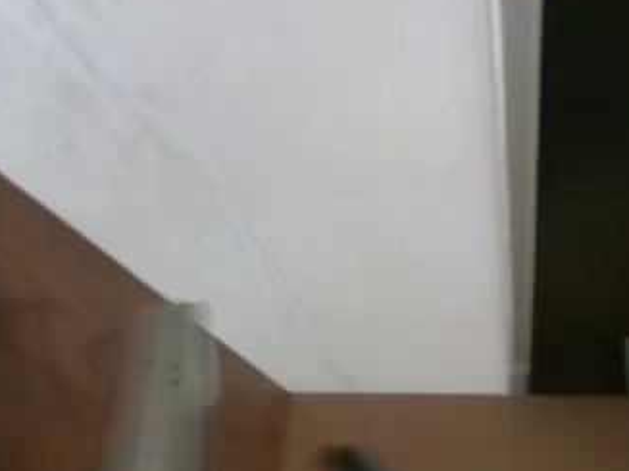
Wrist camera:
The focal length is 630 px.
Q1. Give me the difference in range between the point at (x=135, y=277) and the point at (x=235, y=39), the first being farther. Report lengths in millimetres.
A1. 317 mm more distance.

Q2. Depth check: which is nearer the camera, the point at (x=493, y=318) or the point at (x=93, y=404)?
A2. The point at (x=93, y=404) is in front.

Q3. i need the depth for the point at (x=545, y=450)
Report lengths in millimetres.
A3. The camera is 899 mm from the point at (x=545, y=450).

Q4. Taking 800 mm as the threshold, is the point at (x=243, y=62) beyond it from the camera? Write 1 for yes and 0 for no.
A4. 0

Q5. What's the distance from my viewpoint to the point at (x=0, y=95)? Report lengths in millimetres.
A5. That's 376 mm.

